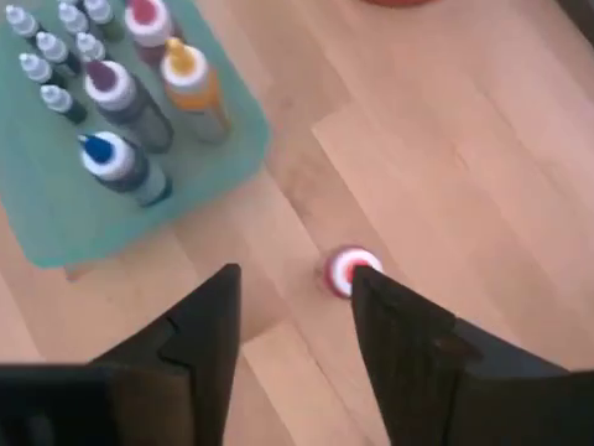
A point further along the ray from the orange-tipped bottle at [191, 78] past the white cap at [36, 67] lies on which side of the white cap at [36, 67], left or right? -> left
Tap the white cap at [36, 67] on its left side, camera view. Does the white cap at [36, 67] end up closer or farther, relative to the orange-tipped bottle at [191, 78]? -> closer
